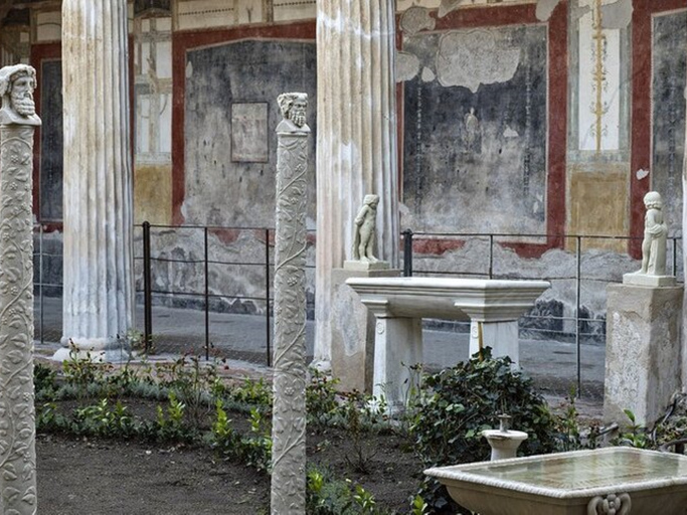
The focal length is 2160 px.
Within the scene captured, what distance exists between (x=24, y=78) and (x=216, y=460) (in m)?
4.99

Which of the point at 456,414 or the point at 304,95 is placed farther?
the point at 456,414

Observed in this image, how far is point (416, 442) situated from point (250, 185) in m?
13.5

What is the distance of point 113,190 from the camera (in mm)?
18857

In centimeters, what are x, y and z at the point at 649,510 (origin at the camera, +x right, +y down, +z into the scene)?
(113, 93, 794)

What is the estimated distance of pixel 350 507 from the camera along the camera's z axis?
10256mm

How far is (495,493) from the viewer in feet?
26.0

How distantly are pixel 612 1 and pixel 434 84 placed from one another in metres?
2.64

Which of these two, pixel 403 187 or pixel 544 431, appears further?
pixel 403 187

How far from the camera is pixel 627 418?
43.5ft

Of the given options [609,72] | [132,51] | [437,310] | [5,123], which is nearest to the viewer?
[5,123]

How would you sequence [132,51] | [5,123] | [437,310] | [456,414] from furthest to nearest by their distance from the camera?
[132,51], [437,310], [456,414], [5,123]

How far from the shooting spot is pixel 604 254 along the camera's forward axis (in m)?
20.2

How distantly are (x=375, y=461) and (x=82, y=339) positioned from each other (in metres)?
6.95

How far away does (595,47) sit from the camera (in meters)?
20.4

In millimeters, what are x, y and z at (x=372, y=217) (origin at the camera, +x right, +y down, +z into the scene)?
(212, -288, 15654)

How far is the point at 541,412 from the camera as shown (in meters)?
10.8

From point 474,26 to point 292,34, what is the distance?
297cm

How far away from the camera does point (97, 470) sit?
12597 millimetres

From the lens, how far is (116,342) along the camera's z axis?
62.3 feet

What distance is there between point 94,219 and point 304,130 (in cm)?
1016

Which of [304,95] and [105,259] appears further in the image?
[105,259]

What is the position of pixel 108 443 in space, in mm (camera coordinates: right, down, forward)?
(-1500, 1182, 13738)
